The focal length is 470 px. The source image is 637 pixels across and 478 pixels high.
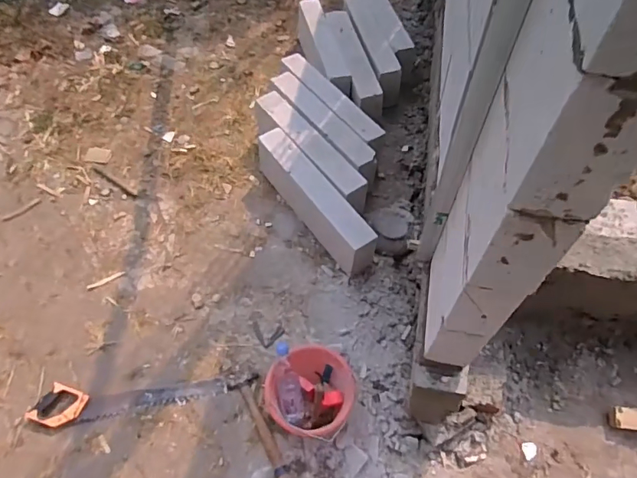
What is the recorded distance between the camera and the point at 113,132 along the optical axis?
204.0 centimetres

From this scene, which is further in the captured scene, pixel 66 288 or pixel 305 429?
pixel 66 288

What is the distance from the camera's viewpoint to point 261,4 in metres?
2.51

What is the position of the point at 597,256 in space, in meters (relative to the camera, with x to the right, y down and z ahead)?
(0.705, 0.044, 1.194)

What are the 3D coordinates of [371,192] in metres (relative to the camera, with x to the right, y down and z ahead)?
(0.202, -0.176, 1.796)

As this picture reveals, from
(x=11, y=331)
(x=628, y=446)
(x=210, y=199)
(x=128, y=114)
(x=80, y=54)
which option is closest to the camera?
(x=628, y=446)

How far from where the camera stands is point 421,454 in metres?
1.30

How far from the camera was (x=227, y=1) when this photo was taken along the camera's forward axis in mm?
2524

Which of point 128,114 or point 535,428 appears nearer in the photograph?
point 535,428

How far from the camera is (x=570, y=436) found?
1318mm

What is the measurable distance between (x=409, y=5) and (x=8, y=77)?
1977 mm

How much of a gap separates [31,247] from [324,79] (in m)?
1.26

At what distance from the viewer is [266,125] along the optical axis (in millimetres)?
1961

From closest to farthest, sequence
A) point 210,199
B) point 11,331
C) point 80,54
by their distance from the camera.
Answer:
1. point 11,331
2. point 210,199
3. point 80,54

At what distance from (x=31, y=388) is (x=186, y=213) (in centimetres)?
75.1

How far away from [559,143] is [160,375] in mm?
1307

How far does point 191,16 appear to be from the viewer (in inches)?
97.50

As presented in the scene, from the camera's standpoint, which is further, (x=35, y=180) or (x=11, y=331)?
(x=35, y=180)

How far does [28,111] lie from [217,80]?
32.71 inches

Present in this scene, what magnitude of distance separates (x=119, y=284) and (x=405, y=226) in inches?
39.83

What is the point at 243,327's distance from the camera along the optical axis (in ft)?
5.01

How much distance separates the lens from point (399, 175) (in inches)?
74.43

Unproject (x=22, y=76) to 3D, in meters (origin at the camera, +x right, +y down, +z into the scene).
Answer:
(-1.405, -0.769, 2.243)
